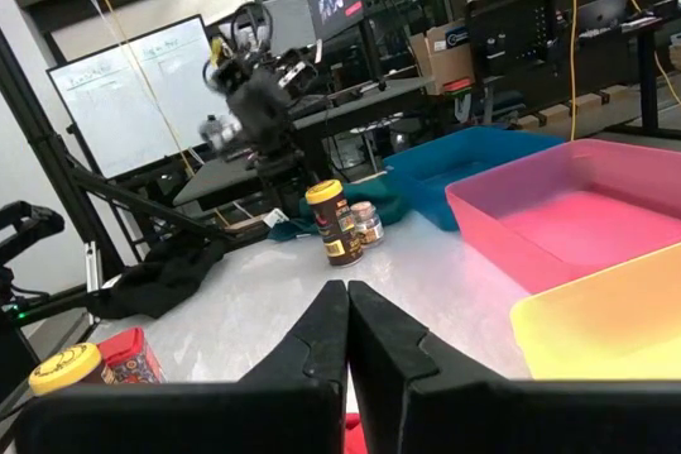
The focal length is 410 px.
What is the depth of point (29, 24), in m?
2.865
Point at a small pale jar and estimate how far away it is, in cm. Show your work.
Location: (367, 223)
Endpoints: (359, 203), (375, 243)
Size in pixels = √((375 - 359)² + (243 - 203)²) = 43 px
True size ≈ 6.1 cm
Distance from the camera = focal length × true size / size in pixels = 410 × 6.1 / 43 = 58.2 cm
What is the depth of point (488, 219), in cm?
40.8
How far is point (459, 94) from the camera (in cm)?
226.8
